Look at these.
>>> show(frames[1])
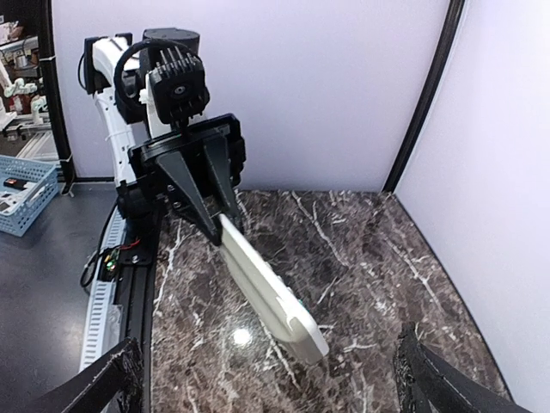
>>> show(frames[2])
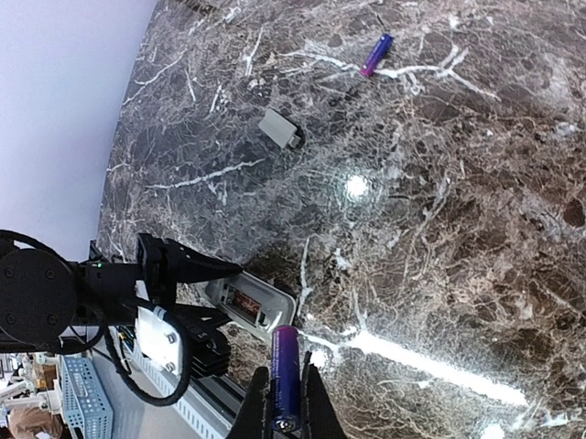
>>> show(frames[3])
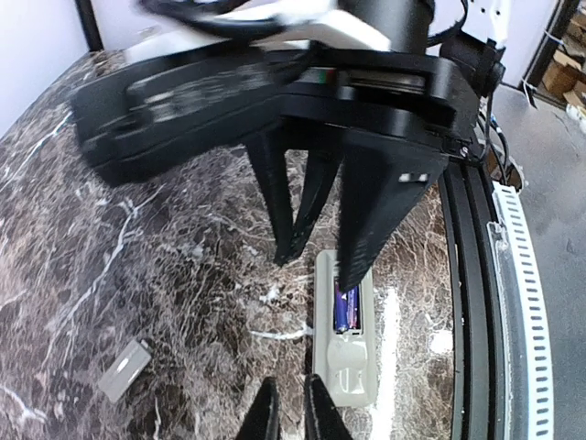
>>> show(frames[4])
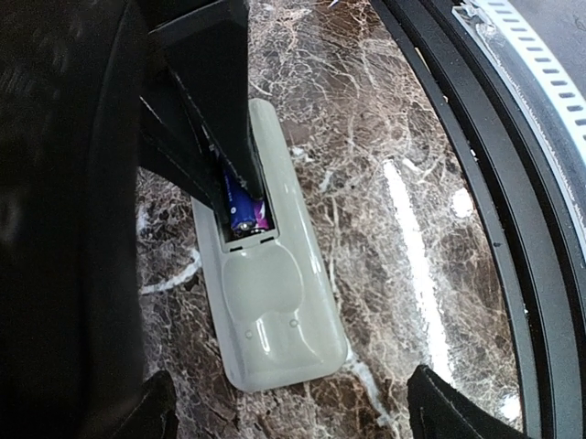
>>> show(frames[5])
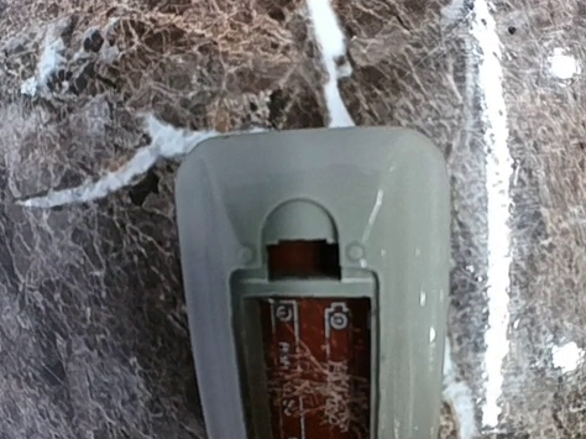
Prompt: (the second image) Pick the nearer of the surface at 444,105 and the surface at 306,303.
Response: surface at 444,105

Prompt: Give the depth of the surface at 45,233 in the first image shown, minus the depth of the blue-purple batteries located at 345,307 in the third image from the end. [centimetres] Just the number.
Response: 32.9

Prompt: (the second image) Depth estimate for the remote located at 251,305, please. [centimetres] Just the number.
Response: 28.8

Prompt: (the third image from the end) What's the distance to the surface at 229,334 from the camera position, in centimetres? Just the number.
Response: 24.4

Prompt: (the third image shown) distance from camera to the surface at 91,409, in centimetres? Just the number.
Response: 19.5

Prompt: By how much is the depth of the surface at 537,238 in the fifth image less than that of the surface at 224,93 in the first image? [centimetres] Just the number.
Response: 59.0

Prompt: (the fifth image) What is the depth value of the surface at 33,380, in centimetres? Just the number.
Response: 10.4

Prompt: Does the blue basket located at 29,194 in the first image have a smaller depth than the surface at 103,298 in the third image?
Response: no

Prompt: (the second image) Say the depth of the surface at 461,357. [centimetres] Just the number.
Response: 17.4

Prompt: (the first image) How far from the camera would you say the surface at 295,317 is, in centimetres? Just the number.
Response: 13.5

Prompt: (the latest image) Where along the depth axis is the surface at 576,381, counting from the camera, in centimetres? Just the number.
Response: 8.2

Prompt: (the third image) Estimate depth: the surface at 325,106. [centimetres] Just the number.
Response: 10.7

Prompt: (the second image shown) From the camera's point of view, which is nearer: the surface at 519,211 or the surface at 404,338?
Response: surface at 519,211

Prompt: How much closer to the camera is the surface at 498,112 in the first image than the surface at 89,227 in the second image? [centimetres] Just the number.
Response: 16.2

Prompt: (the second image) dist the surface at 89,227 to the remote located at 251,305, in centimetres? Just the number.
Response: 61.1

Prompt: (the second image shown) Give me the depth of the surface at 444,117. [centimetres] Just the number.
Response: 19.7

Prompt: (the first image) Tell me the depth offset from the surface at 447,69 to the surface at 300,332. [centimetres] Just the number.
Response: -53.9

